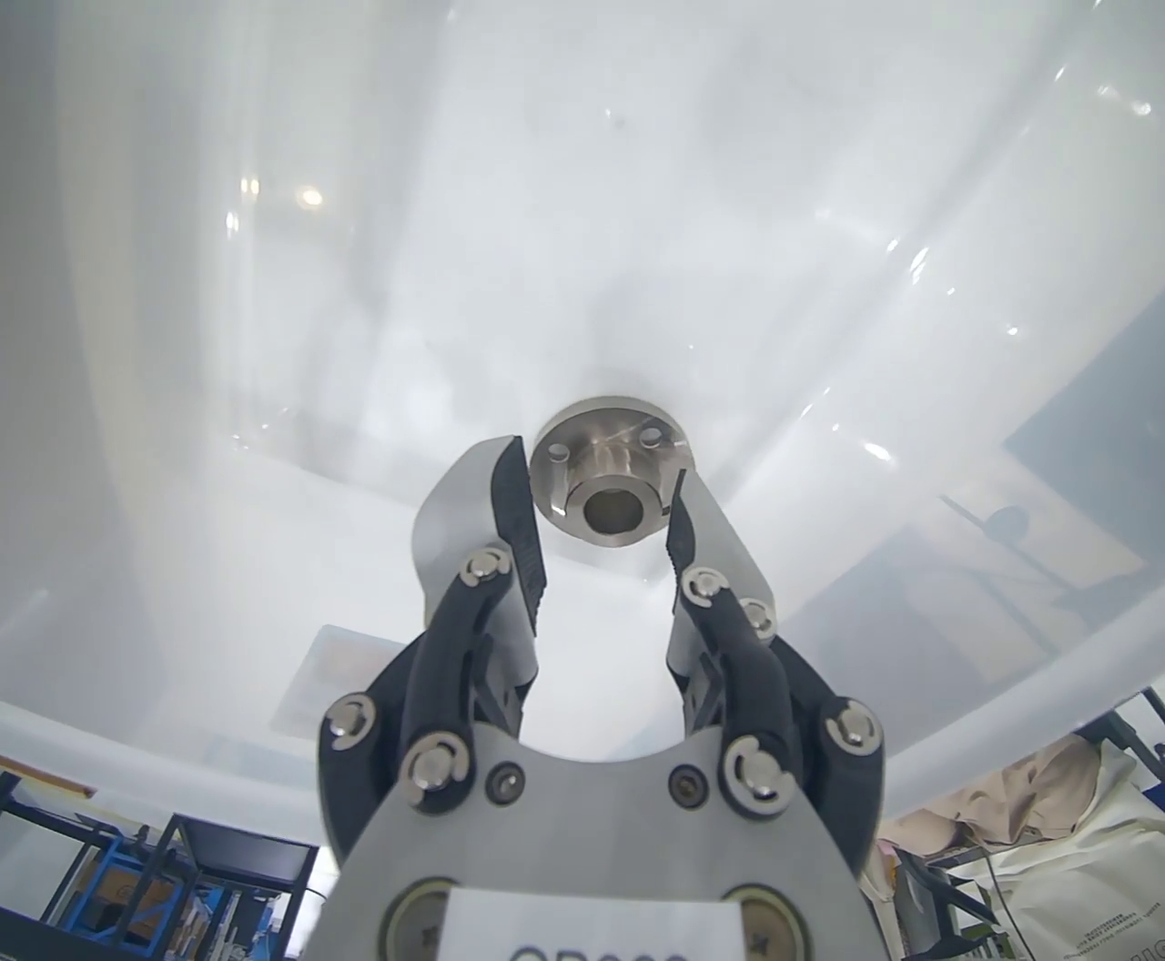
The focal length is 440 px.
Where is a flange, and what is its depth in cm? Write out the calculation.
Position in the image: (608, 461)
Endpoints: (575, 536), (641, 401)
Apparent size = sqrt((641 - 575)^2 + (536 - 401)^2) = 150 px
True size: about 4.9 cm
Depth = focal length * true size / apparent size = 440 * 4.9 / 150 = 14.4 cm
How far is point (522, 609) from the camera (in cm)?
9.5
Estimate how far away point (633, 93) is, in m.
0.091
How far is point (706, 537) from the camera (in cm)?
10.7
